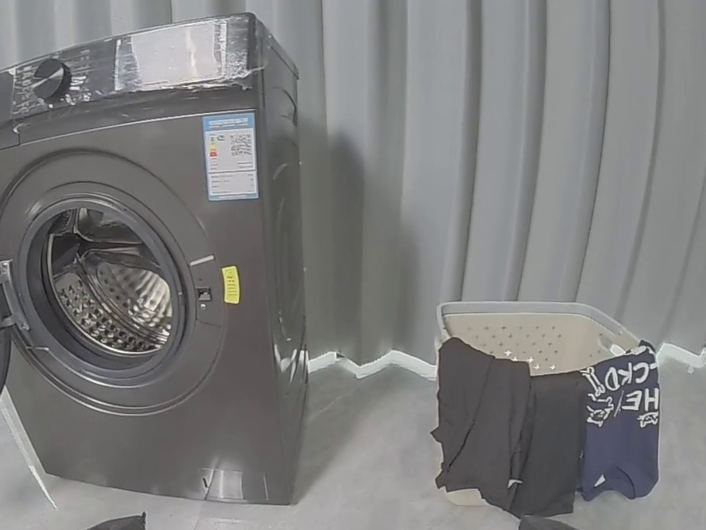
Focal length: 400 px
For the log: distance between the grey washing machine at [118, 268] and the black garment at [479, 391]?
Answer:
32.7 inches.
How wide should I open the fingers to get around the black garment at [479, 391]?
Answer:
5.5 inches.
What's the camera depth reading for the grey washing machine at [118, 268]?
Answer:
35.5 inches.
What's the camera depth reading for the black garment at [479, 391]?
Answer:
23.4 inches.
